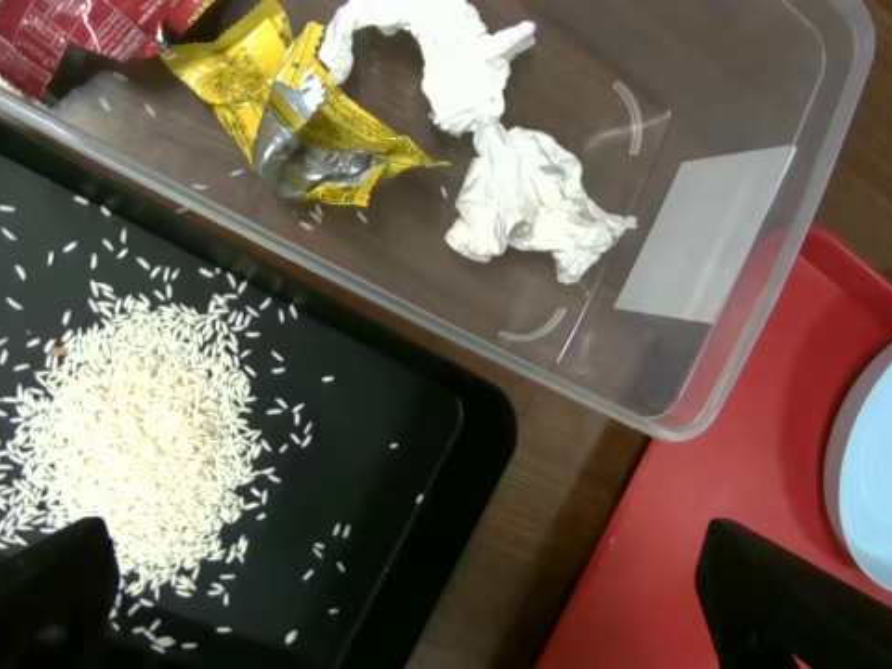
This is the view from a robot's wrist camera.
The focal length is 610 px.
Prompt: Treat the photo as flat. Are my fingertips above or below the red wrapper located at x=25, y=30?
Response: Below.

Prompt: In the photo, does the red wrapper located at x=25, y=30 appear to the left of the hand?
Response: Yes.

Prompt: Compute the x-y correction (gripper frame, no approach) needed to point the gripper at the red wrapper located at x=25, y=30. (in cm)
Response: left 13.7, up 7.7

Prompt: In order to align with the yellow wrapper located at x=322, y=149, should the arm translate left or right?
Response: left

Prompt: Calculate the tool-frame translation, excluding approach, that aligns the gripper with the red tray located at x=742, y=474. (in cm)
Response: right 19.5, down 15.6

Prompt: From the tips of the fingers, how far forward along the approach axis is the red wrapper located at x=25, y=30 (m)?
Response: 0.167

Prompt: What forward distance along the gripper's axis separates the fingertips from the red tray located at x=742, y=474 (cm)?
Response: 21.1

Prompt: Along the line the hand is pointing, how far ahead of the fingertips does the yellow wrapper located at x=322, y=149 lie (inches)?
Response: 7.3

